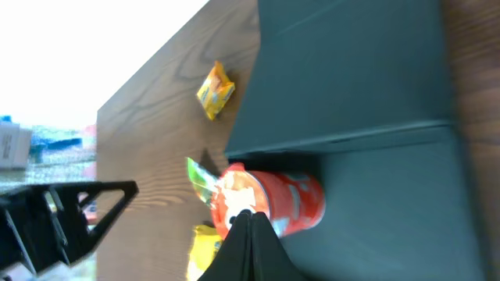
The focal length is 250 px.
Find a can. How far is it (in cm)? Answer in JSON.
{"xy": [273, 198], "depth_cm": 21.3}
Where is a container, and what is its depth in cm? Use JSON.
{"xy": [367, 101], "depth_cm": 18.7}
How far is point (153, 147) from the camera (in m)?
0.560
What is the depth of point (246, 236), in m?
0.075
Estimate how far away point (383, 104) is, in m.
0.177
